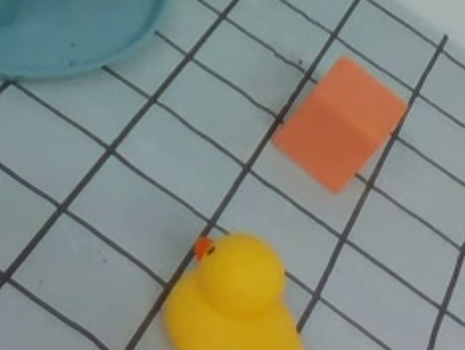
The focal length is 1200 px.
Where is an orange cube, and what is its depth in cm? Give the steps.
Pixel: (348, 114)
Opposite edges: (304, 167), (377, 81)
Size in the image = √((377 - 304)² + (167 - 81)²) = 113 px
Physical size ≈ 4.7 cm
Distance from the camera = focal length · physical size / size in the image = 1200 · 4.7 / 113 = 49.9 cm
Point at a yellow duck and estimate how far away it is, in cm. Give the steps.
Pixel: (229, 323)
Opposite edges: (167, 331), (283, 303)
Size in the image = √((283 - 167)² + (331 - 303)²) = 119 px
Physical size ≈ 4.1 cm
Distance from the camera = focal length · physical size / size in the image = 1200 · 4.1 / 119 = 41.3 cm
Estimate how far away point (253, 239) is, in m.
0.406
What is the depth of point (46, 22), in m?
0.489
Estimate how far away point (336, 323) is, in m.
0.450
